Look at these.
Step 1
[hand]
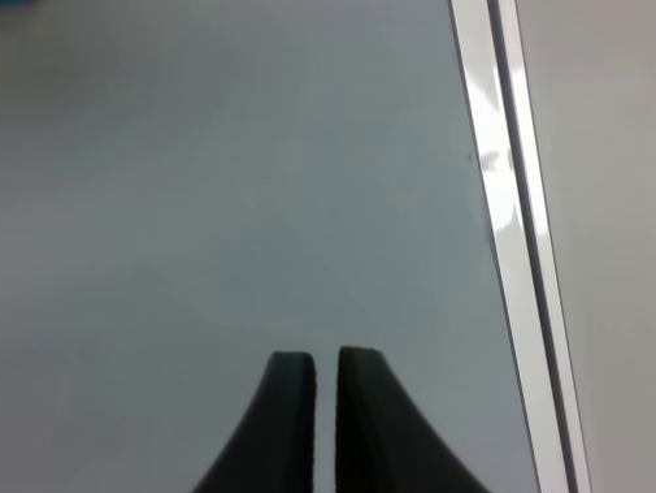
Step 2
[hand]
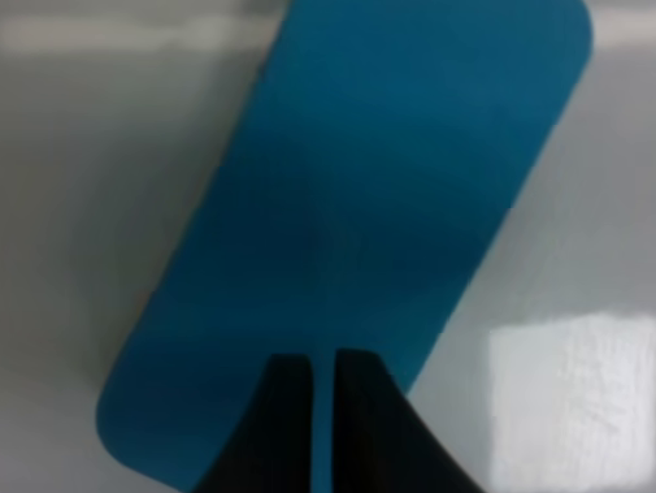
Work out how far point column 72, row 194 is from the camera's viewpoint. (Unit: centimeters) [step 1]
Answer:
about 22.9 centimeters
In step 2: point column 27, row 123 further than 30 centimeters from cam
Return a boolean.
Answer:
false
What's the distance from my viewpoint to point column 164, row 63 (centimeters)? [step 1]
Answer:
about 21.9 centimeters
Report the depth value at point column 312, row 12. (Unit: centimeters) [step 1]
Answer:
about 21.9 centimeters
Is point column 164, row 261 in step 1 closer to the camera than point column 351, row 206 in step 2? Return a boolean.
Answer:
false
